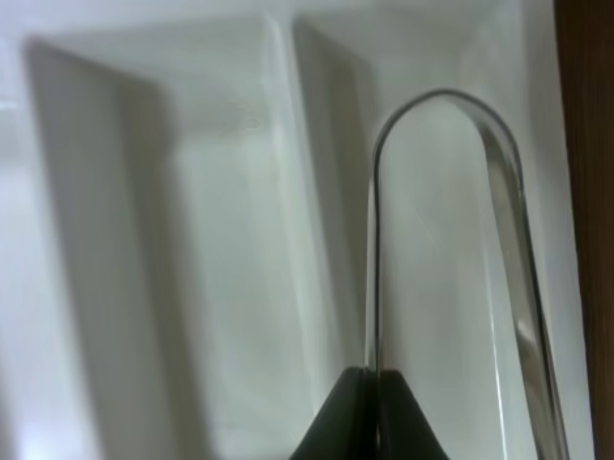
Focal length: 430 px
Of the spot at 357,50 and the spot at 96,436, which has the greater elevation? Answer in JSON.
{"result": "spot at 96,436"}

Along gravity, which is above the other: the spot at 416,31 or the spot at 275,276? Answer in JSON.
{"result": "spot at 416,31"}

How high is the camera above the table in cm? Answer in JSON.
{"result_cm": 22.7}

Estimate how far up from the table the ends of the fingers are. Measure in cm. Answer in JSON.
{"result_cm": 13.5}

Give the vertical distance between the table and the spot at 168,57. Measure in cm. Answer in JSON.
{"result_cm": 1.8}

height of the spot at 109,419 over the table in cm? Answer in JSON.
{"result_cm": 3.0}

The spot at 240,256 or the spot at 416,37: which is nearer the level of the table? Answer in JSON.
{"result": "spot at 240,256"}

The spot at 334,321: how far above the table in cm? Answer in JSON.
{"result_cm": 2.7}

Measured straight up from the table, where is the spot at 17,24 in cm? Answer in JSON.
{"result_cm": 3.0}

